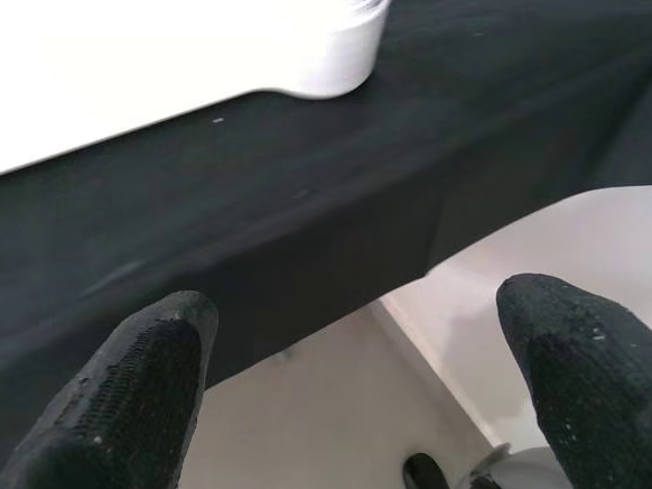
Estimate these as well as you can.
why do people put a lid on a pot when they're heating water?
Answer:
it keeps the heat in so the water boils faster.
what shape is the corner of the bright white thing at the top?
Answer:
rounded and bulging outward
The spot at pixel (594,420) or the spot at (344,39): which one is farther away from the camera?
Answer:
The spot at (344,39).
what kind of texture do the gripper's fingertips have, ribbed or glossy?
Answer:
ribbed
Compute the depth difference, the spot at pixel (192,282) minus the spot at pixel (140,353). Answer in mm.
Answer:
Roughly 98 mm.
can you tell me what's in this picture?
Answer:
two dark gripper fingers hover near the edge of a black-covered surface with a bright white object on it, and a pale floor and wall show below.
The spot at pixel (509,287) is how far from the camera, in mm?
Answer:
Roughly 98 mm.
